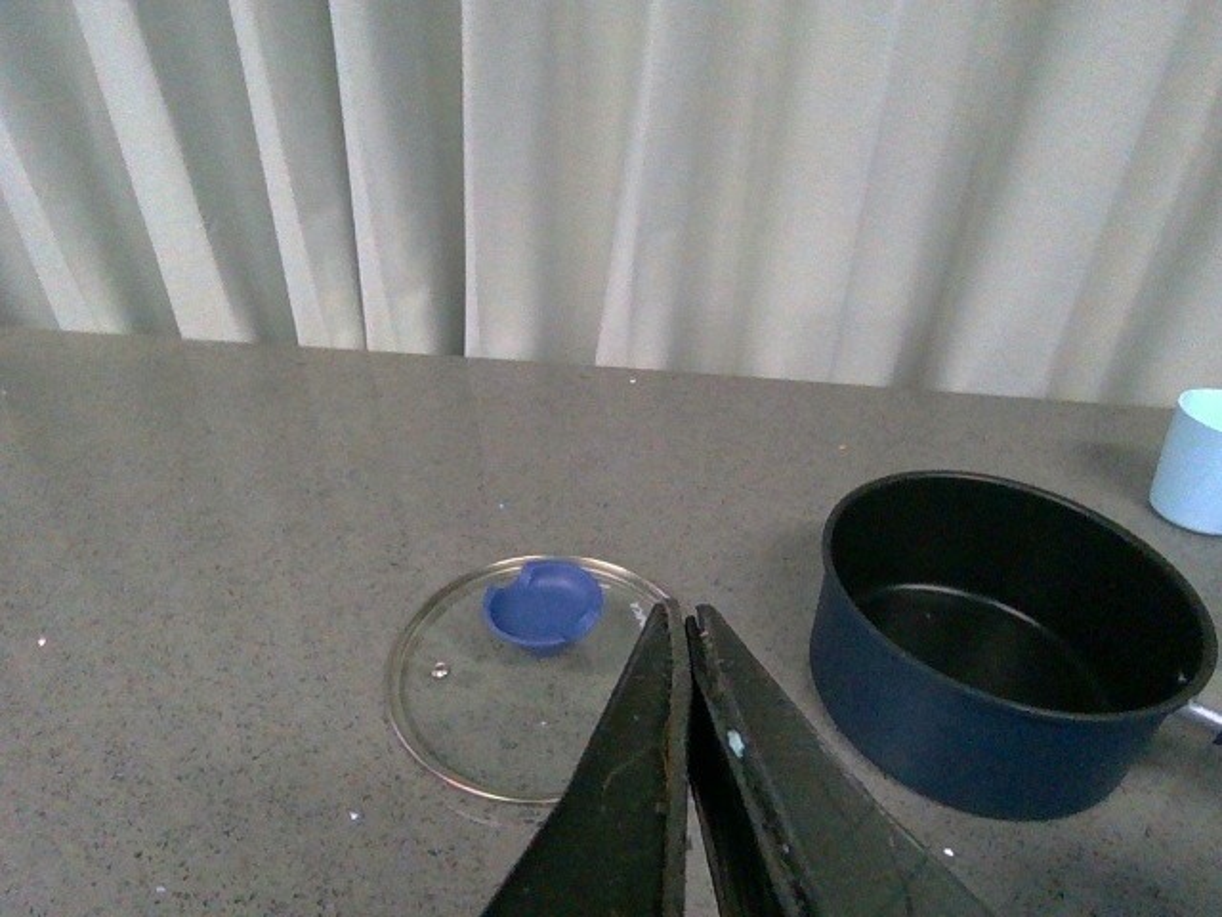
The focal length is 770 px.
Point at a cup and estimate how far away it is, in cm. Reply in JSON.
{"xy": [1186, 491], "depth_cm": 51.8}
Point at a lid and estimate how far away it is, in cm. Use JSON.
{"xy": [499, 717], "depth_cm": 38.4}
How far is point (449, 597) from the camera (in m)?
0.452
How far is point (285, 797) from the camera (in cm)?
34.4
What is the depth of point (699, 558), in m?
0.494
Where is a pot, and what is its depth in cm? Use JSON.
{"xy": [1003, 644], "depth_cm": 43.0}
